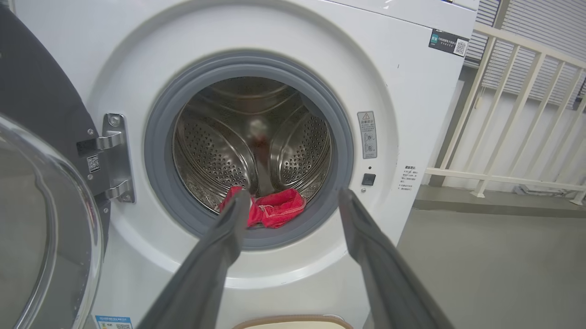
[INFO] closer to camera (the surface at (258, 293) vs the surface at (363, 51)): surface at (363, 51)
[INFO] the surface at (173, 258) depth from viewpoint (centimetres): 40.7
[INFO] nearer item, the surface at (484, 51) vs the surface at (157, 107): surface at (157, 107)
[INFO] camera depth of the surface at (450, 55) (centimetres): 32.1
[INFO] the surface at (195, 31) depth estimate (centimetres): 28.3
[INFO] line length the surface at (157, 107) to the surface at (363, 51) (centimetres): 29.9
